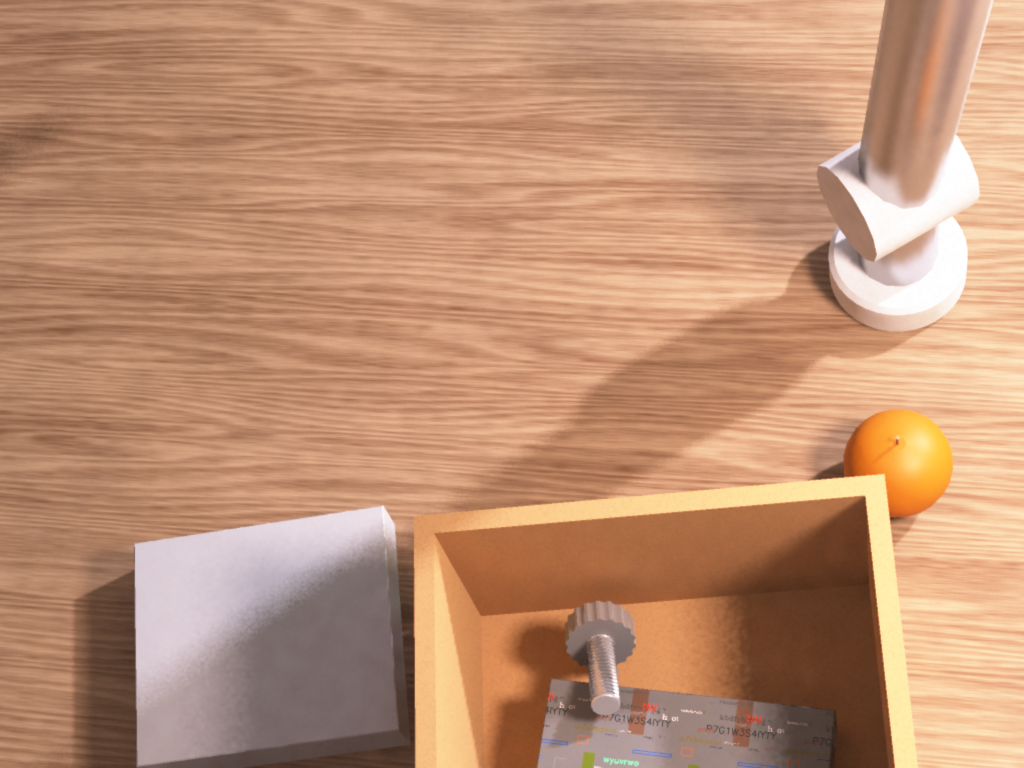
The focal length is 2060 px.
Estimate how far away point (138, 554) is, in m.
1.496
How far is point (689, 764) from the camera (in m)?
1.349
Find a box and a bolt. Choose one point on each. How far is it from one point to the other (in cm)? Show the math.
Box: pixel (269, 643), depth ≈ 144.9 cm
Bolt: pixel (601, 649), depth ≈ 138.1 cm
Gap in the image plane ≈ 23.1 cm
Depth gap = 144.9 − 138.1 = 6.8 cm
Straight-line distance = √(gap in the image plane² + depth gap²) = √(23.1² + 6.8²) = 24.1 cm
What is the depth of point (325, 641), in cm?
144.3
